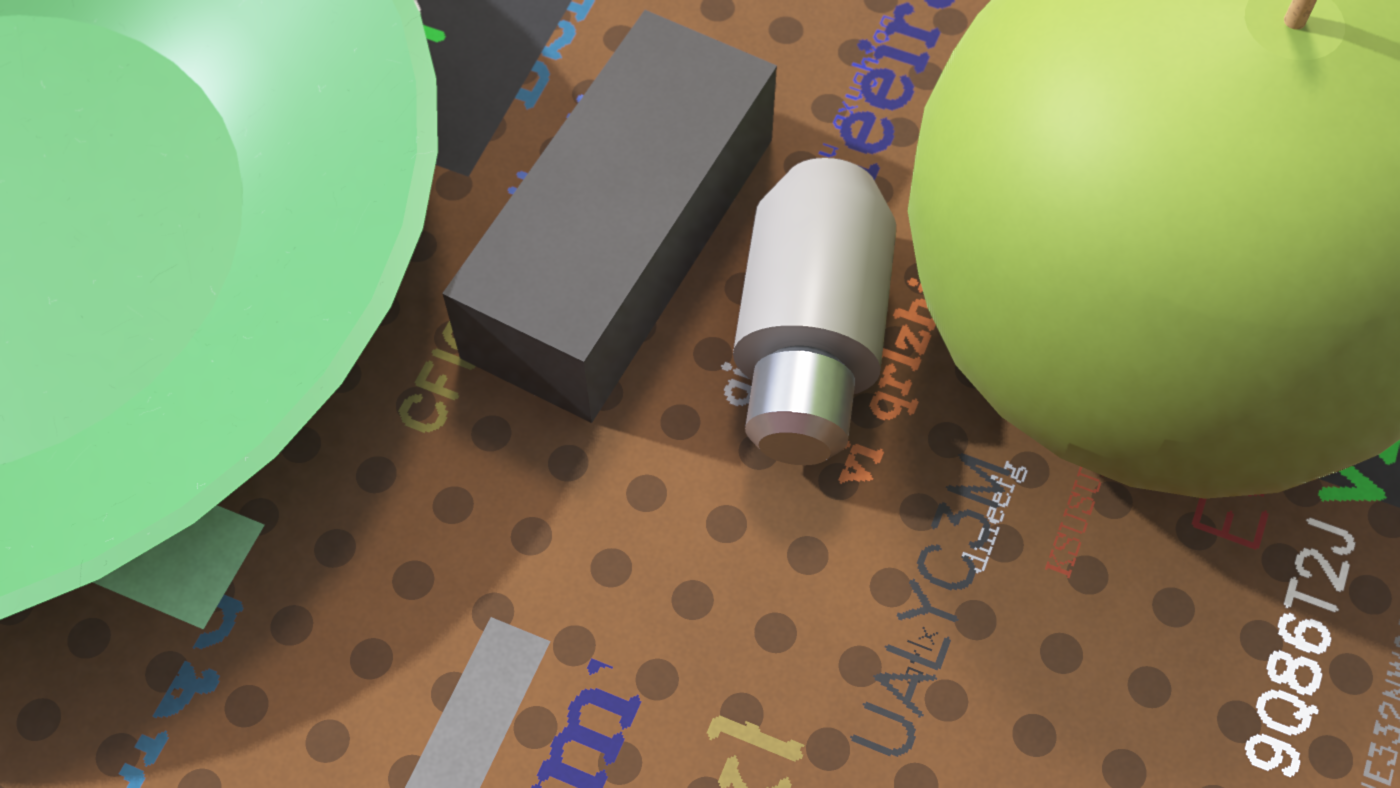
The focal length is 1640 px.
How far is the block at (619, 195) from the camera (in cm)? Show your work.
True size ≈ 6.2 cm
Edge pixels: (503, 379), (718, 41)
Apparent size = √((718 - 503)² + (379 - 41)²) = 401 px
Depth = focal length × true size / apparent size = 1640 × 6.2 / 401 = 25.4 cm
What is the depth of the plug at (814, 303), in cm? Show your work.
True size ≈ 4.7 cm
Edge pixels: (792, 464), (835, 159)
Apparent size = √((835 - 792)² + (464 - 159)²) = 308 px
Depth = focal length × true size / apparent size = 1640 × 4.7 / 308 = 25.0 cm
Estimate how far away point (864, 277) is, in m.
0.236
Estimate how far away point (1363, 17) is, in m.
0.190
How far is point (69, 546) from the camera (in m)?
0.216
